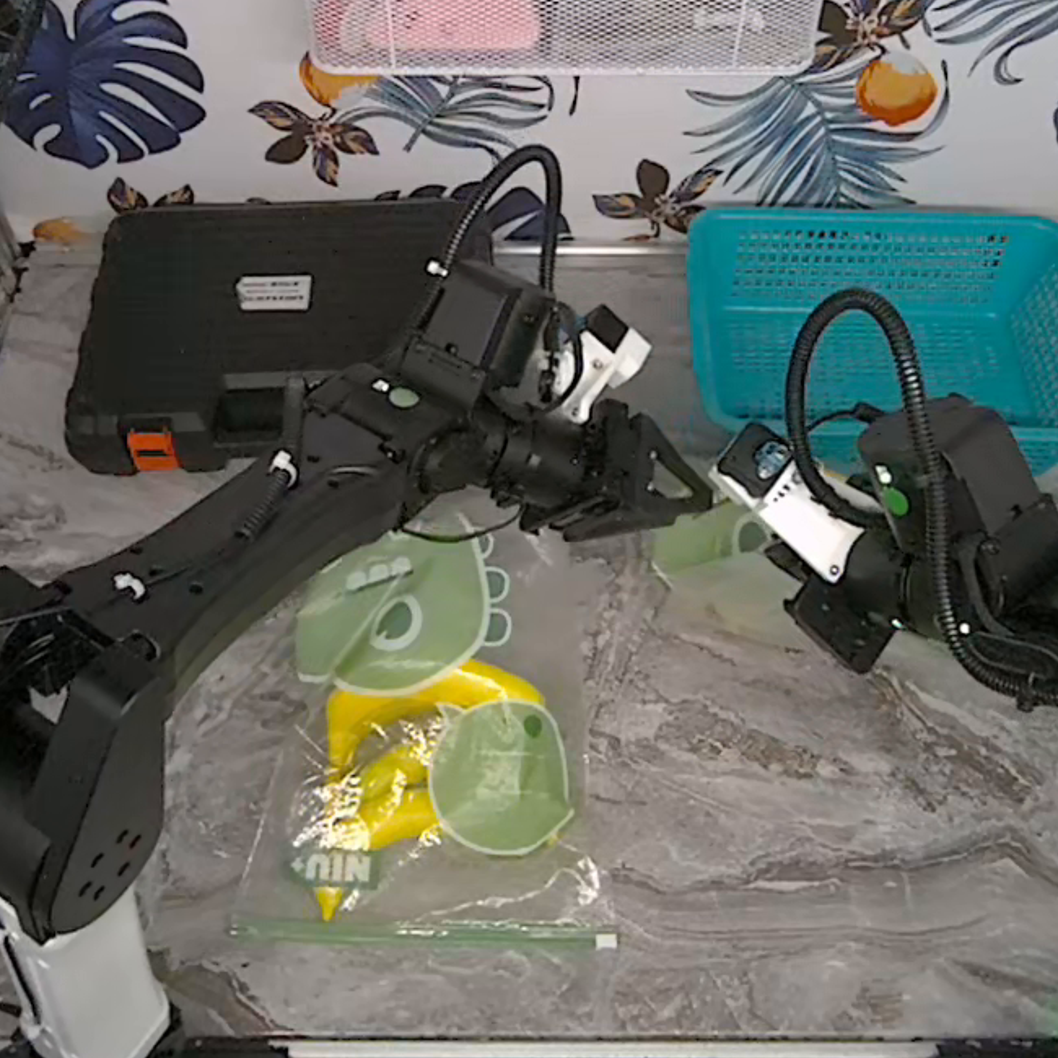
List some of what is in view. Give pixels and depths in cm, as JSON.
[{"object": "yellow bananas in left bag", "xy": [380, 785], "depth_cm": 87.3}]
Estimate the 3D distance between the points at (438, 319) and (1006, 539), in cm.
31.7
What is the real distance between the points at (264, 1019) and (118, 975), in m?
0.238
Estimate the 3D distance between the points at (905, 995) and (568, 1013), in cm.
22.5
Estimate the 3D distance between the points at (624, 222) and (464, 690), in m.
0.581
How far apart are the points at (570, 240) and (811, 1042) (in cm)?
77.7
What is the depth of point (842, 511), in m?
0.648
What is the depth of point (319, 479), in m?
0.584
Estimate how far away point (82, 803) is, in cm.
46.3
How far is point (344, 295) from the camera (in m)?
1.109
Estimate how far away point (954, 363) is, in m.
1.155
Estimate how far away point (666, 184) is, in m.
1.230
